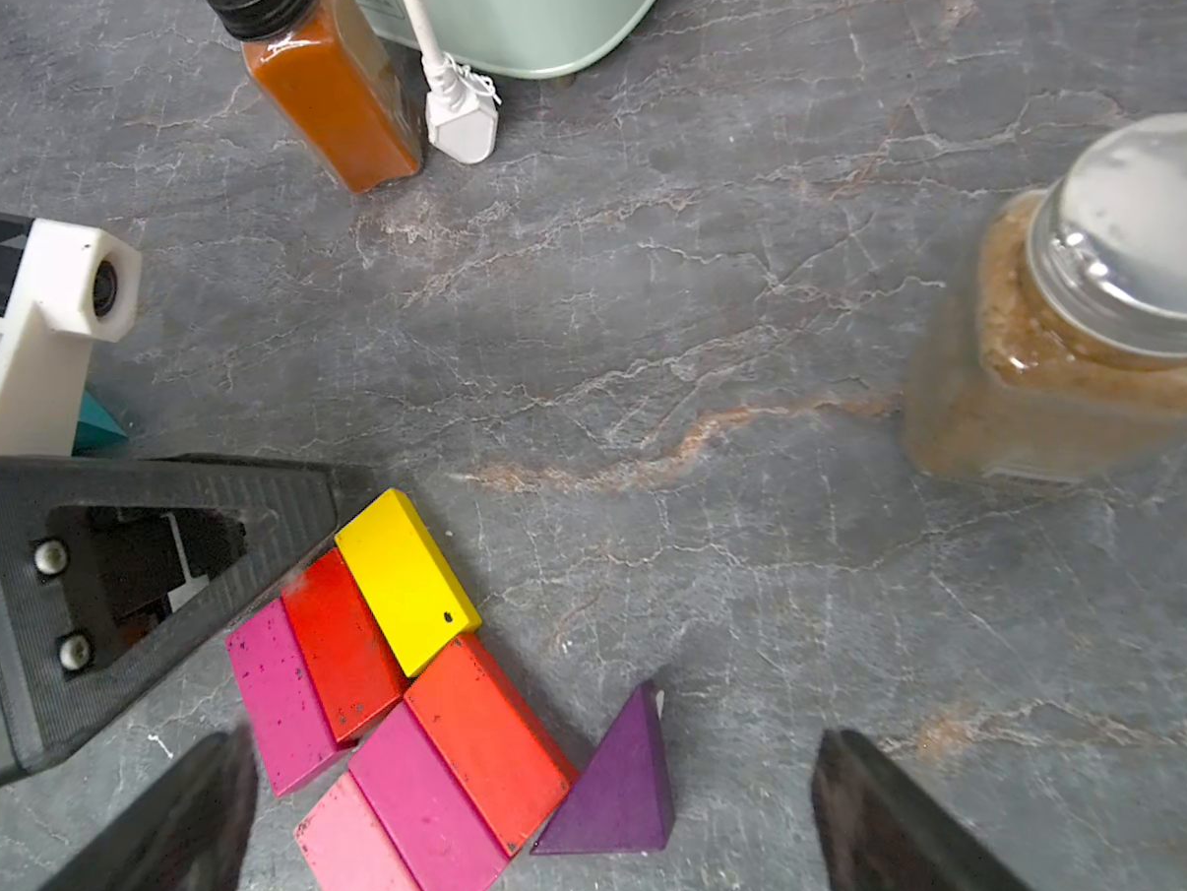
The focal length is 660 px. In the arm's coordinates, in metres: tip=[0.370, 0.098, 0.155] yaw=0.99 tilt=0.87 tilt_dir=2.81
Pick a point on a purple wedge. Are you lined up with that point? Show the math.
Purple wedge: pixel (617, 782)
Spot straight below the gripper: (651, 713)
Offset right in the image ≈ -0.011 m
Offset up in the image ≈ -0.018 m
Image right, in the arm's axes = (cos(yaw), sin(yaw)) = (cos(0.99), sin(0.99)) = (0.549, 0.836)
Image up, in the arm's axes = (-sin(yaw), cos(yaw)) = (-0.836, 0.549)
Move = offset right * image right + offset up * image up = -0.011 * (0.549, 0.836) + (-0.018) * (-0.836, 0.549) = (0.009, -0.019) m
New position = tip + move = (0.370, 0.098) + (0.009, -0.019) = (0.379, 0.079) m
Length of the move = sqrt(0.009^2 + (-0.019)^2) = 0.021 m
Lined up (within 0.02 m)? 0.021 >= 0.02, so no
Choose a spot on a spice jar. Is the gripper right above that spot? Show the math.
Spice jar: pixel (1092, 311)
Spot straight below the gripper: (651, 713)
Offset right in the image ≈ 0.101 m
Offset up in the image ≈ 0.072 m
Image right, in the arm's axes = (cos(yaw), sin(yaw)) = (cos(0.99), sin(0.99)) = (0.549, 0.836)
Image up, in the arm's axes = (-sin(yaw), cos(yaw)) = (-0.836, 0.549)
Move = offset right * image right + offset up * image up = 0.101 * (0.549, 0.836) + 0.072 * (-0.836, 0.549) = (-0.005, 0.124) m
New position = tip + move = (0.370, 0.098) + (-0.005, 0.124) = (0.365, 0.222) m
Length of the move = sqrt((-0.005)^2 + 0.124^2) = 0.124 m
Lined up (within 0.02 m)? 0.124 >= 0.02, so no
